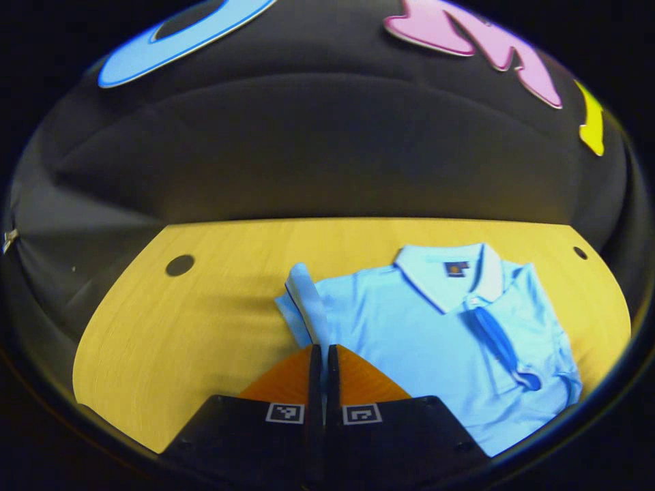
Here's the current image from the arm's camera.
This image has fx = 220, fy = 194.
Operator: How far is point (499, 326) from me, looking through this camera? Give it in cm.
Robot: 16.4 centimeters
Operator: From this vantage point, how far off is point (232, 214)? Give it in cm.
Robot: 36.2 centimeters
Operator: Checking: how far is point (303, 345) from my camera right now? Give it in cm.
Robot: 18.6 centimeters
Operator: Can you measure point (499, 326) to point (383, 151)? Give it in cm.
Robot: 27.5 centimeters
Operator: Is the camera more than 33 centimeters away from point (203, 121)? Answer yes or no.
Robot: no
